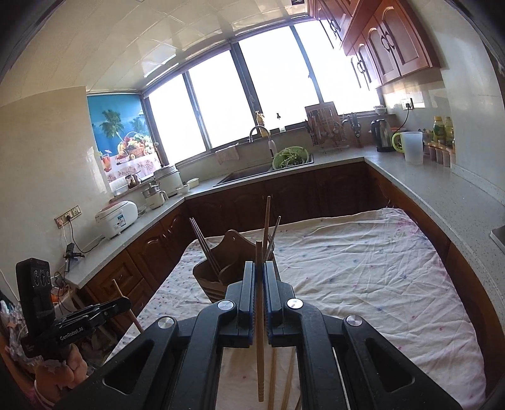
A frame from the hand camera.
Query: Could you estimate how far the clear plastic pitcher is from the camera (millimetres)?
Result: Estimated at 688 mm.
